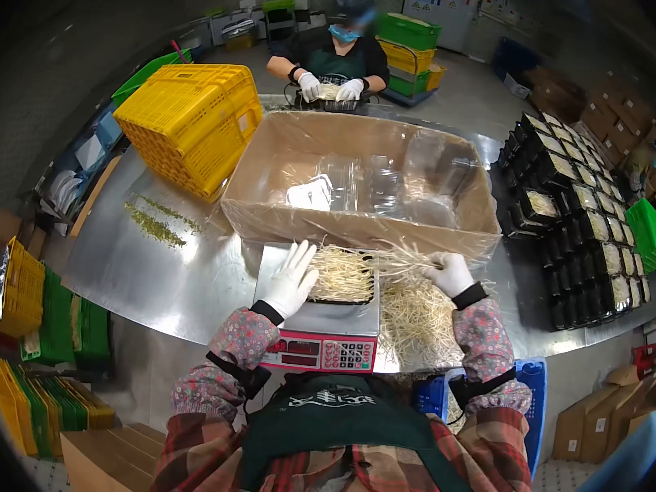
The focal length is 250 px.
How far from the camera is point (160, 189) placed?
877 mm

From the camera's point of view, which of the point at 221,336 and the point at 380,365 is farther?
the point at 380,365

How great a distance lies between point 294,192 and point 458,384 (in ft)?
2.34

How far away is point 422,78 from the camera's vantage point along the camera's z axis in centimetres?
222.3

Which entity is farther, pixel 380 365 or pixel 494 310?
pixel 380 365

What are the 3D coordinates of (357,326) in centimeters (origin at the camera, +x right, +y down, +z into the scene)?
(6.6, 18.2, 54.7)

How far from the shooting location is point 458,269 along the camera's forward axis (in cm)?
39.9

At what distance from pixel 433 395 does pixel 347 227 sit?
519 mm

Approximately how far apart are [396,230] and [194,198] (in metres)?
0.74

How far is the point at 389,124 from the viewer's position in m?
0.79

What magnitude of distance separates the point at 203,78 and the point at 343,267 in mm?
718

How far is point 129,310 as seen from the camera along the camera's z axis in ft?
2.12

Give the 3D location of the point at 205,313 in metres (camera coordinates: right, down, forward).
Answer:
(-0.358, 0.196, 0.656)

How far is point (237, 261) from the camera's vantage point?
731 mm

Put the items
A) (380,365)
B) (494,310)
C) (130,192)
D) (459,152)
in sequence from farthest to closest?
(130,192)
(459,152)
(380,365)
(494,310)

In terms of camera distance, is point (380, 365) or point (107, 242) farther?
point (107, 242)

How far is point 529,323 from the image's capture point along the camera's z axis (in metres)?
0.63

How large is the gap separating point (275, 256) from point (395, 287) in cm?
33.6

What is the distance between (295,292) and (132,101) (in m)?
0.95

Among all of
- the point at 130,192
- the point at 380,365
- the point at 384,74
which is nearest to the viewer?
the point at 380,365

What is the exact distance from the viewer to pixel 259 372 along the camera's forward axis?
414 millimetres

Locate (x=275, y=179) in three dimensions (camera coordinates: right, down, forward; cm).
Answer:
(-18.8, -23.7, 87.4)

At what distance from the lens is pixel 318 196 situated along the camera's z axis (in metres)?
0.79
